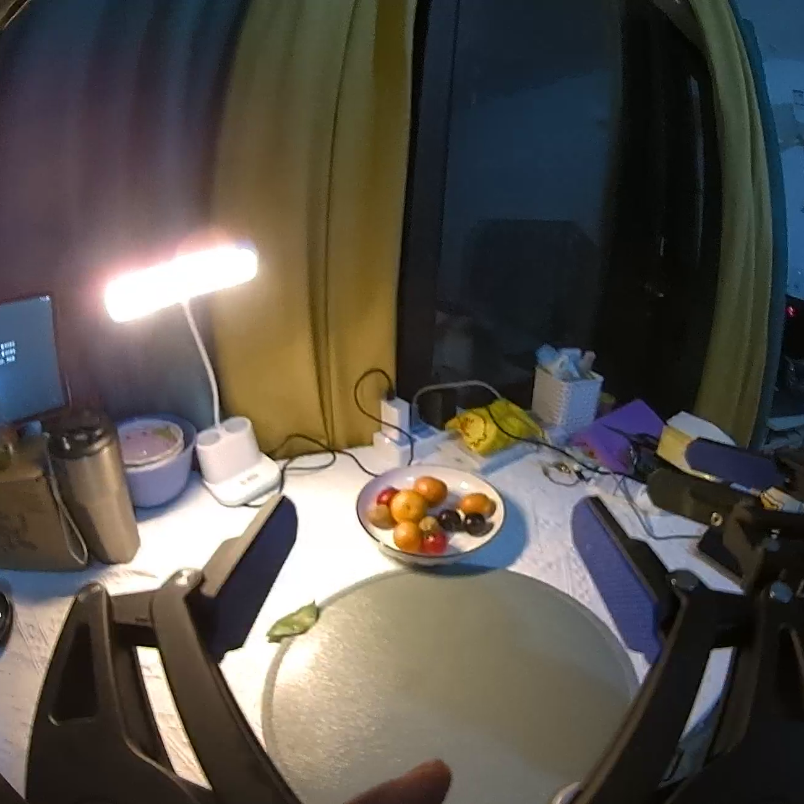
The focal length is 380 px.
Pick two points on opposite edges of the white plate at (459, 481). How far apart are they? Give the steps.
Physical size ≈ 17.4 cm
Edge pixels: (358, 515), (504, 515)
Apparent size = 504 - 358 = 146 px
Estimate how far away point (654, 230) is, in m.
0.924
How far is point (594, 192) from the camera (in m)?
0.817
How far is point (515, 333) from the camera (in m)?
0.821
